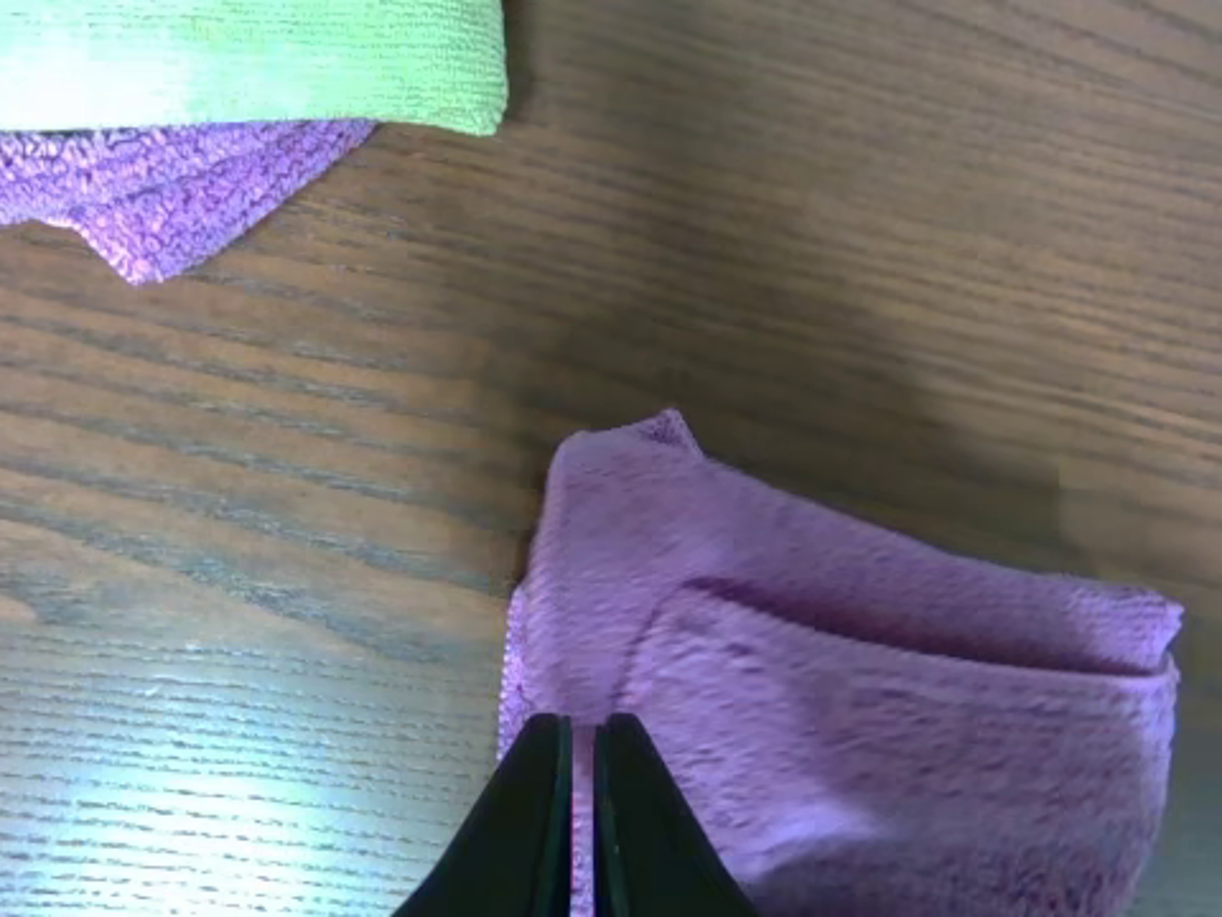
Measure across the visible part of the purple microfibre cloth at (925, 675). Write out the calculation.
Real span: about 13.8 cm
Opposite edges: (505, 658), (1174, 686)
Span in the image = sqrt((1174 - 505)^2 + (686 - 658)^2) = 670 px
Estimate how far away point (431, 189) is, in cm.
20.8
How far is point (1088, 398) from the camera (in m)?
0.238
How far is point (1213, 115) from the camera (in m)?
0.251
